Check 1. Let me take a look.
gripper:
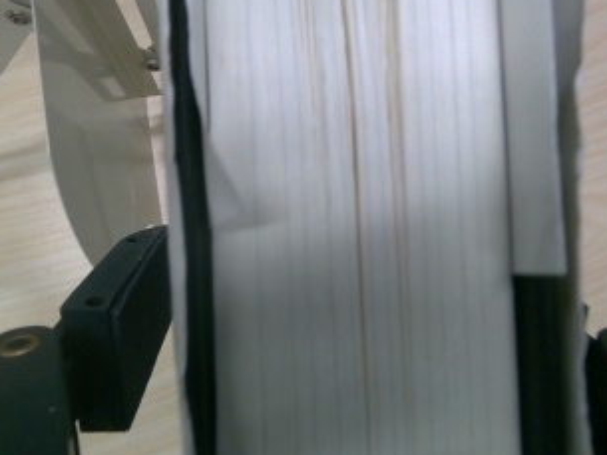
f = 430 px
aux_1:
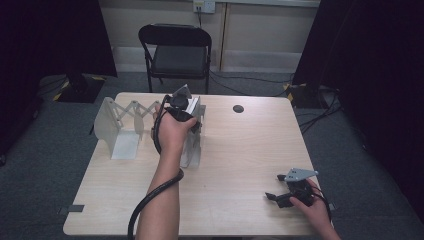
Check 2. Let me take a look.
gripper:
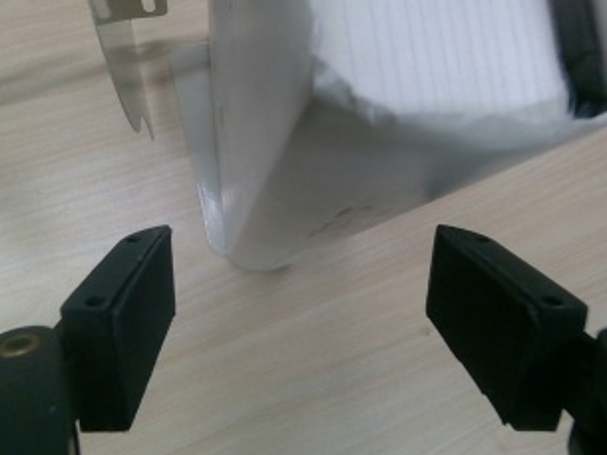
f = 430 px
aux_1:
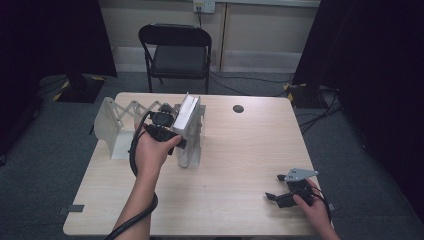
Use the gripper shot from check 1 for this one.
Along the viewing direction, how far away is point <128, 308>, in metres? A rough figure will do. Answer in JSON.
{"result_m": 0.07}
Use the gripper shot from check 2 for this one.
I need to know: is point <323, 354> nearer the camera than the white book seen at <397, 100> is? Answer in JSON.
{"result": false}
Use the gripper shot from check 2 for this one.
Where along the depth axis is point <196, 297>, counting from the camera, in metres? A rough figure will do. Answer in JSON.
{"result_m": 0.24}
